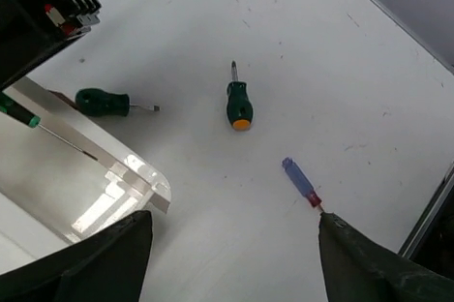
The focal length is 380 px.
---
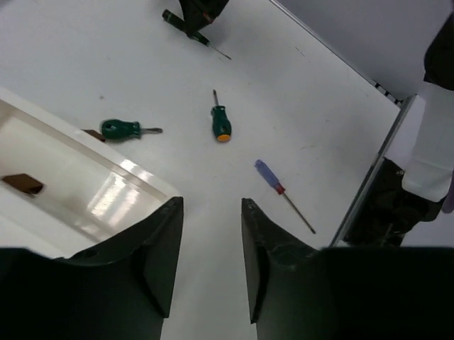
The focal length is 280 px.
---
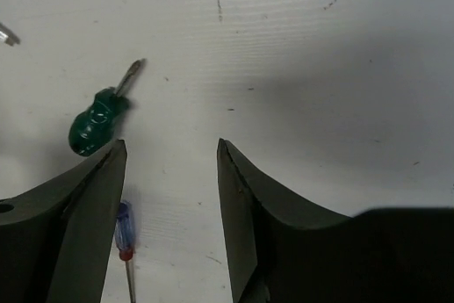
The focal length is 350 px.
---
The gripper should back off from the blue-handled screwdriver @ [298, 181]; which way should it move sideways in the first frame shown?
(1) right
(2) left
2
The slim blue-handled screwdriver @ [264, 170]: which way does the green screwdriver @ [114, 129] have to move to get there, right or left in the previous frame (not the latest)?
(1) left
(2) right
2
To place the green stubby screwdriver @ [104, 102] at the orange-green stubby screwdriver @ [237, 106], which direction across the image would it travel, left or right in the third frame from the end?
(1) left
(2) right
2
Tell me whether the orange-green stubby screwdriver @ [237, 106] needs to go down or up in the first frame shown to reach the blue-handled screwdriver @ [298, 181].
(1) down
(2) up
1
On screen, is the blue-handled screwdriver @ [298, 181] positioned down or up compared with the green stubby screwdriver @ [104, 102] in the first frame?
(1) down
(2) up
1
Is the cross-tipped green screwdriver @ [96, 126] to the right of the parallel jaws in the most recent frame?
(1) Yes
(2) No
2
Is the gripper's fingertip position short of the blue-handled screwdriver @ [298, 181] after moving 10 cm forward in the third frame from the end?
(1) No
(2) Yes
2
